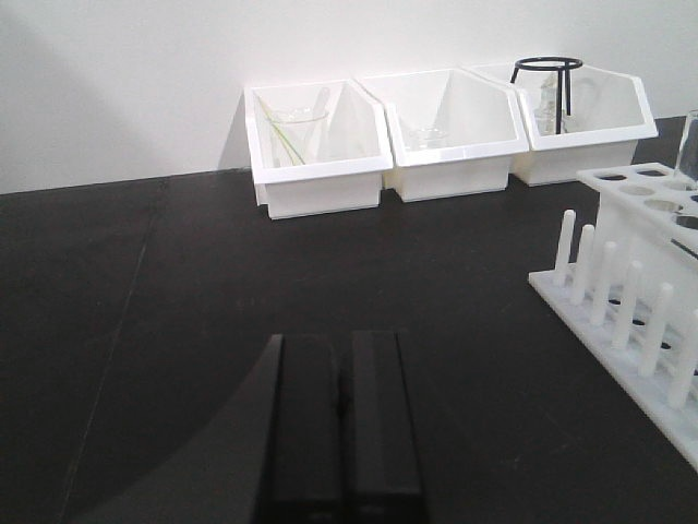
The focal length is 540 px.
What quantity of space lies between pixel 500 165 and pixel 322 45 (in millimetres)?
309

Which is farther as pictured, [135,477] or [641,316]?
[641,316]

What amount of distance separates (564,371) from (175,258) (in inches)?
15.15

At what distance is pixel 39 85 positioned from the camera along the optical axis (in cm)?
72.8

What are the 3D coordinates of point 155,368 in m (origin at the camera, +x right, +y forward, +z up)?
(-0.136, 0.407, -0.098)

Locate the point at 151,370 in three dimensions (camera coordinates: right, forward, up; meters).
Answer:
(-0.139, 0.404, -0.099)

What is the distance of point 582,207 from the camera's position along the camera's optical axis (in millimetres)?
608

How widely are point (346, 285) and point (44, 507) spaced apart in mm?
279

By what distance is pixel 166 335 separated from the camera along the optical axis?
0.444 metres

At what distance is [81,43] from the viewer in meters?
0.715

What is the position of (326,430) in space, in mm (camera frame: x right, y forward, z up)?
(-1, 81, -29)

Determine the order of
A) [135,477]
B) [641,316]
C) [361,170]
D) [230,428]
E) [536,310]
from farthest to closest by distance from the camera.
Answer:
[361,170], [536,310], [641,316], [135,477], [230,428]

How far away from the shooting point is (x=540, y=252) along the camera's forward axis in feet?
1.719

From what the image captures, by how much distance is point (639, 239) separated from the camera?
37.3 centimetres

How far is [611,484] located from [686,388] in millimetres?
79

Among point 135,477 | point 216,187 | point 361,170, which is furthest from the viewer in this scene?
point 216,187

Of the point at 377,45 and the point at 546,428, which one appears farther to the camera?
the point at 377,45

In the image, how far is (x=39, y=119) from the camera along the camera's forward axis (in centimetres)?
74.6

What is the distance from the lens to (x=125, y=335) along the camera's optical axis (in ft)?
1.468

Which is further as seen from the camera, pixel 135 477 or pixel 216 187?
pixel 216 187

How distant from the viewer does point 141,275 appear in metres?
0.535

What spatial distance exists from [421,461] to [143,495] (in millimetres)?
37

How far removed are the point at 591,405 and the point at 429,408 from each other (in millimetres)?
306
